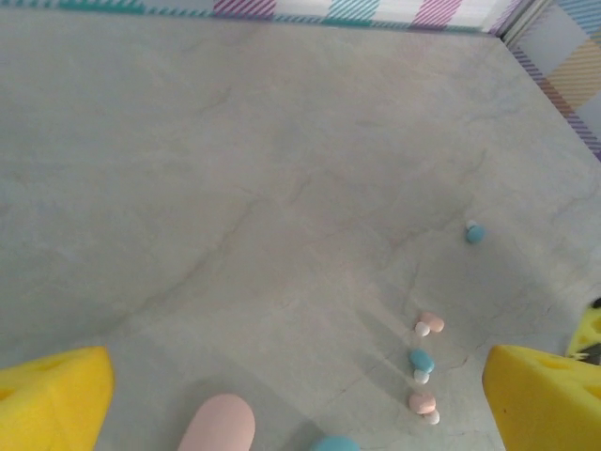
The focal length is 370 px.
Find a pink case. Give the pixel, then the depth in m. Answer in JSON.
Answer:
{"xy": [218, 425], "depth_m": 0.231}

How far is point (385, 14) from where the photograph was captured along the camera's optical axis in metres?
0.60

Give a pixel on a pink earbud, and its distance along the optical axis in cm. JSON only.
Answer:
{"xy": [422, 404], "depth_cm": 29.1}

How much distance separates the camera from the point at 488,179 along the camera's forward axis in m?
0.48

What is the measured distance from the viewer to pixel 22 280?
25.9 cm

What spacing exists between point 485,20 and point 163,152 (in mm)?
686

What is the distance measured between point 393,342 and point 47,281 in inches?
10.98

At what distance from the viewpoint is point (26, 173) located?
297 mm

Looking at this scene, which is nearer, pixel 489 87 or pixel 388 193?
pixel 388 193

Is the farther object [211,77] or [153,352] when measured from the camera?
[211,77]

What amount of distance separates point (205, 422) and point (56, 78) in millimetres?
338

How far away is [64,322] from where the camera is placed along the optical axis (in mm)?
254

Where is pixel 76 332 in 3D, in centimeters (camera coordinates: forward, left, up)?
(25.4, 15.2, -7.3)

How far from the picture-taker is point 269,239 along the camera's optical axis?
0.34 meters

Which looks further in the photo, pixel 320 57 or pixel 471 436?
pixel 320 57

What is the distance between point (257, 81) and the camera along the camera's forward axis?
43.3 cm

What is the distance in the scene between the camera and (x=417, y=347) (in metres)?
0.33

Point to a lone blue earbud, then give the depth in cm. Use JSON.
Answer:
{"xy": [474, 234], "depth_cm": 40.5}

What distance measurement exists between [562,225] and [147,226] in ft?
1.65

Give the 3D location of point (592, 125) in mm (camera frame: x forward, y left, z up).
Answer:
(661, -538, 183)
